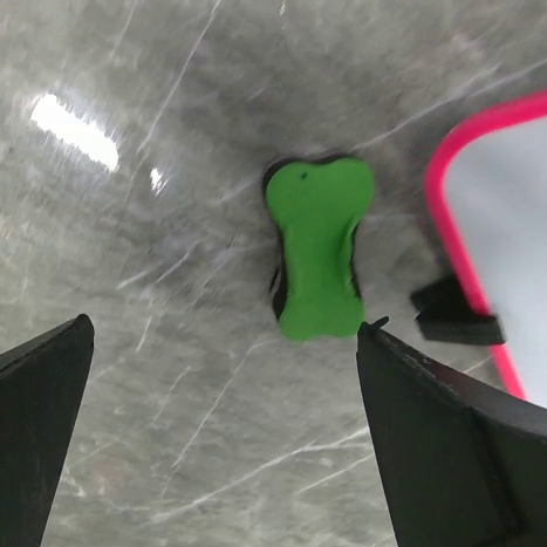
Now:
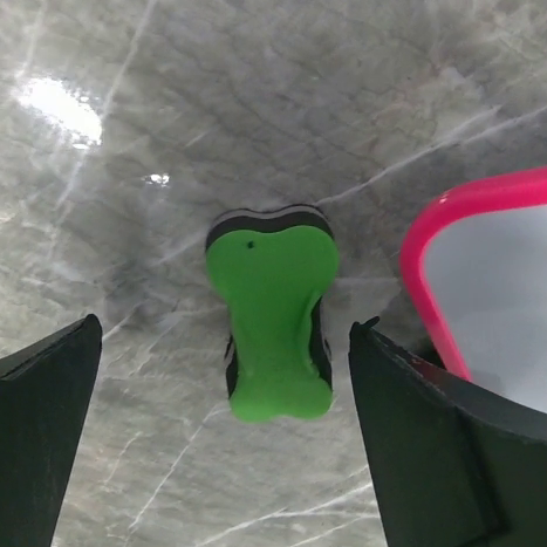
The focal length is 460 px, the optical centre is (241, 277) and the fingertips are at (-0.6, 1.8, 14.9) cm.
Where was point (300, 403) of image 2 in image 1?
[338, 322]
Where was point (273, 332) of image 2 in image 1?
[319, 253]
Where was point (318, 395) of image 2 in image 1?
[353, 314]
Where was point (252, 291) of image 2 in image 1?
[304, 216]
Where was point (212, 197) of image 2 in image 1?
[267, 143]
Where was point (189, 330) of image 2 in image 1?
[240, 264]
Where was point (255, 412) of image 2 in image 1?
[300, 332]
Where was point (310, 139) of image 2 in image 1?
[349, 93]
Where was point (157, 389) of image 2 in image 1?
[208, 323]
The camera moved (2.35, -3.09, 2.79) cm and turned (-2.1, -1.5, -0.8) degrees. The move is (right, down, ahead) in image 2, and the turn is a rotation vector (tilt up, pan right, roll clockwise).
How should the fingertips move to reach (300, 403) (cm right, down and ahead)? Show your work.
Same point in image 1: (338, 322)
Lens distortion: small
Corrected for the turn = (338, 322) rotated by (2.1, 1.5, 0.8) degrees = (350, 307)
Disparity in y = 307 − 403 = -96 px
Pixels from centre = 307 − 277 = 30 px
Depth = (focal length × move down − pixels from centre × move ahead) / disparity = (460 × (-3.09) − 30 × 2.79) / (-96) = (-1421.4 − 83.7) / (-96) = -1505.1 / (-96) = 15.7 cm
Right of the camera = (x − centre x) × depth / focal length = (300 − 241) × 15.7 / 460 = 2.0 cm
Down from the camera = (y − centre y) × depth / focal length = (403 − 277) × 15.7 / 460 = 4.3 cm
From the fingertips = (right, down, depth) − fingertips = (2.0, 4.3, 15.7) − (-0.6, 1.8, 14.9) = (2.6, 2.5, 0.8) cm
Between the fingers? no
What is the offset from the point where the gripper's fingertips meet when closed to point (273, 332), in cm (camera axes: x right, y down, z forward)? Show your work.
Same point in image 1: (319, 253)
Lens distortion: small
Corrected for the turn = (319, 253) rotated by (2.1, 1.5, 0.8) degrees = (332, 237)
Disparity in y = 237 − 332 = -95 px
Pixels from centre = 237 − 277 = -40 px
Depth = (focal length × move down − pixels from centre × move ahead) / disparity = (460 × (-3.09) − (-40) × 2.79) / (-95) = (-1421.4 − (-111.6)) / (-95) = -1309.8 / (-95) = 13.8 cm
Right of the camera = (x − centre x) × depth / focal length = (273 − 241) × 13.8 / 460 = 1.0 cm
Down from the camera = (y − centre y) × depth / focal length = (332 − 277) × 13.8 / 460 = 1.6 cm
From the fingertips = (right, down, depth) − fingertips = (1.0, 1.6, 13.8) − (-0.6, 1.8, 14.9) = (1.6, -0.2, -1.1) cm
Between the fingers? yes
